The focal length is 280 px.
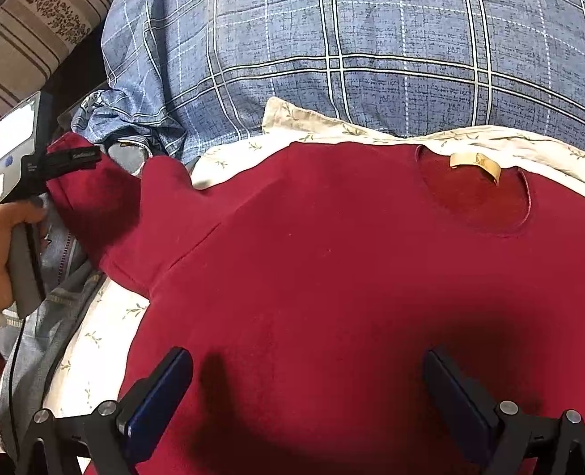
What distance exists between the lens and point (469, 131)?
0.217 metres

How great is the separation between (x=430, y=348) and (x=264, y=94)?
0.302 metres

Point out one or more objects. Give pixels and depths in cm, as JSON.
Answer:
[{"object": "cream leaf-print cloth", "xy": [309, 129], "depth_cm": 27.7}, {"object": "dark red sweatshirt", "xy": [345, 254], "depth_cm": 13.8}, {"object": "blue plaid pillow", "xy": [389, 44], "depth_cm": 21.2}]

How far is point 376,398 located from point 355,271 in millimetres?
61

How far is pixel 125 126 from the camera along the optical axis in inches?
12.72

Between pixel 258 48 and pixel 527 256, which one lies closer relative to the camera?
pixel 527 256

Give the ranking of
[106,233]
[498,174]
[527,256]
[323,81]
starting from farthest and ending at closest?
[323,81] > [106,233] > [498,174] > [527,256]

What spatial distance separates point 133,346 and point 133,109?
1.186 feet

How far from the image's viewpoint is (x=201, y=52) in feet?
0.959

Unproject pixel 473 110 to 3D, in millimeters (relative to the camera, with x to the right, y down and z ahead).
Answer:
(173, -132, 206)

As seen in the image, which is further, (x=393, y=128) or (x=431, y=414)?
(x=393, y=128)

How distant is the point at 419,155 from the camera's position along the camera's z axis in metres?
0.206

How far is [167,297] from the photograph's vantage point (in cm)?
14.3

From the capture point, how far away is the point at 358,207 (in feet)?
0.529

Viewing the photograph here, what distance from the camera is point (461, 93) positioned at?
0.666 feet

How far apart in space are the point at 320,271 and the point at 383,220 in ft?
0.155

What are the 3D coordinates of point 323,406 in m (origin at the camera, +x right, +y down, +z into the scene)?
(0.012, 0.067, 0.094)

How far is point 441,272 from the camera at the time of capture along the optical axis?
0.395 feet
